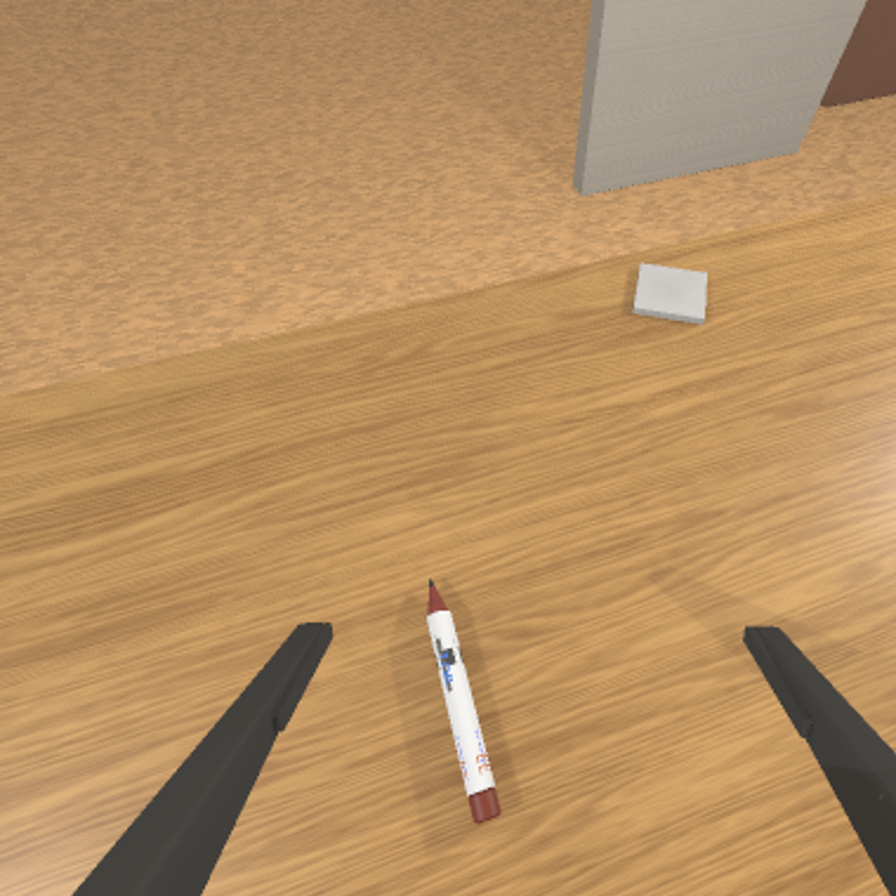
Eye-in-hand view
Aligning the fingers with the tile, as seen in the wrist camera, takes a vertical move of 0.08 meters up.
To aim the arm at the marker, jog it 0.03 meters left and 0.08 meters down.
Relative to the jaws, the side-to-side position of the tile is 0.10 meters right.
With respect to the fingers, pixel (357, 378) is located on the left.
